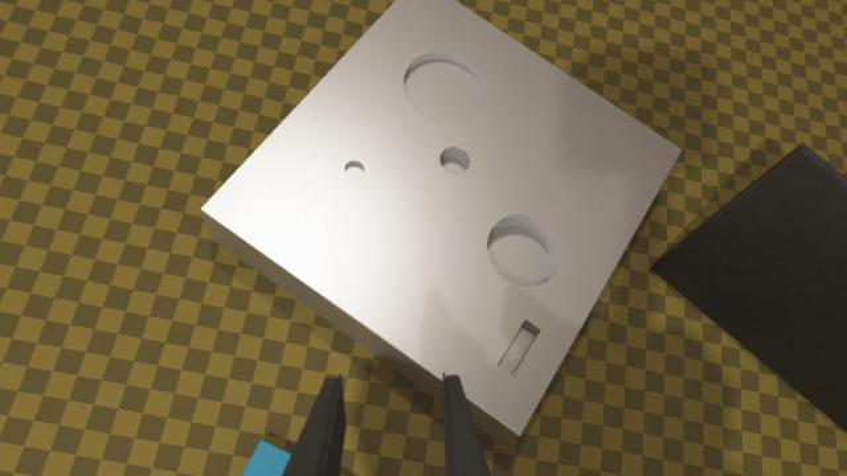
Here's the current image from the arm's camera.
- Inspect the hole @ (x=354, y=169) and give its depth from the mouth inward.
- 0.4 centimeters.
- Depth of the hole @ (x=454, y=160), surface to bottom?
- 1.1 centimeters.
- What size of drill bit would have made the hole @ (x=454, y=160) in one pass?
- 1.5 centimeters.
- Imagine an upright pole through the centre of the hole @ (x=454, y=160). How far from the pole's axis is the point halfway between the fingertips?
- 13.6 centimeters.
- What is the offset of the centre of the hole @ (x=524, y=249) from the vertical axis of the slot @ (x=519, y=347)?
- 4.8 centimeters.
